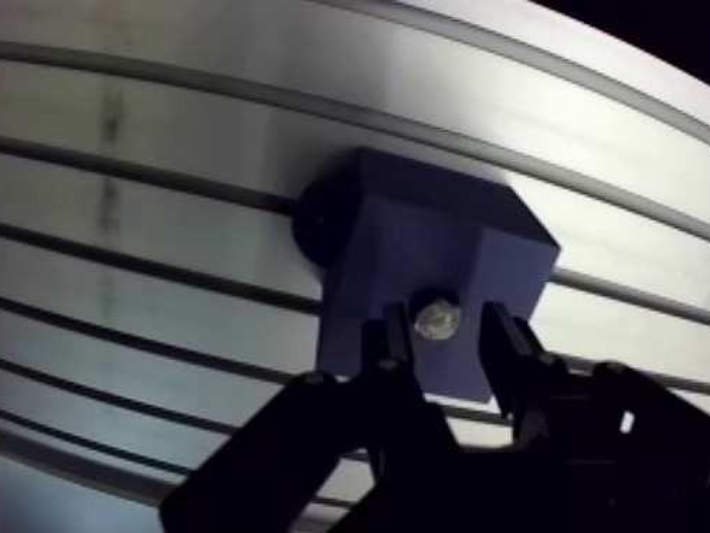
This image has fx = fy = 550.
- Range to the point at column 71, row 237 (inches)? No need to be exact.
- It's about 10 in away.
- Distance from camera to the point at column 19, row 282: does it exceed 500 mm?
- No.
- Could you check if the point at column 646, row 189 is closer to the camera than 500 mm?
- Yes.
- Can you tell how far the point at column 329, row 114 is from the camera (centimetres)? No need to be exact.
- 24 cm or so.
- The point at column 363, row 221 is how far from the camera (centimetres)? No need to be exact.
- Approximately 17 cm.
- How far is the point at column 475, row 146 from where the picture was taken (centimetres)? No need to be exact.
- Close to 25 cm.
